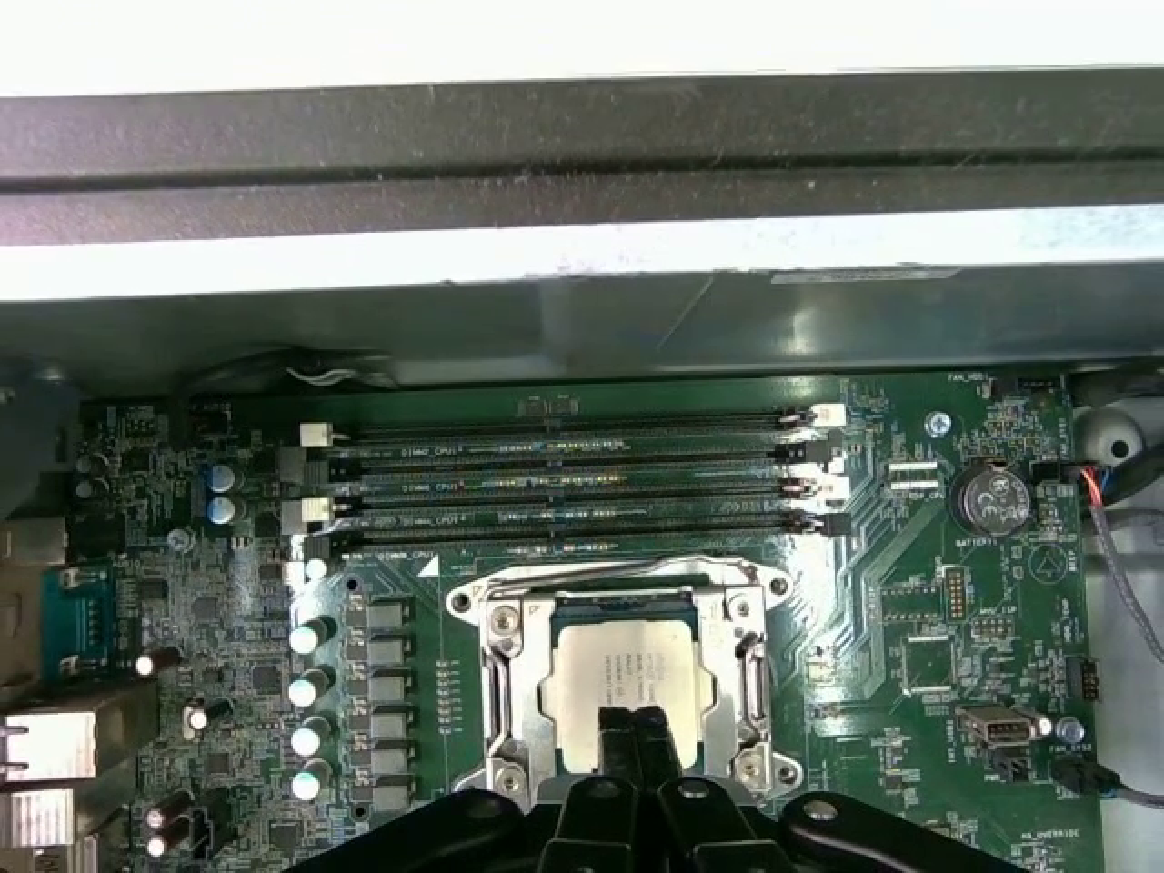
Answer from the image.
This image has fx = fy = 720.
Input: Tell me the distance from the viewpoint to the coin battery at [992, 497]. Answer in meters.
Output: 0.213 meters
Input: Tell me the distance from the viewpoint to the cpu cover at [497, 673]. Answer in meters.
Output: 0.207 meters
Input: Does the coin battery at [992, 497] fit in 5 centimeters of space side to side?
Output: yep
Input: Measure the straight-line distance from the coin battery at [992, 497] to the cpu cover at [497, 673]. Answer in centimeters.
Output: 15.5 centimeters
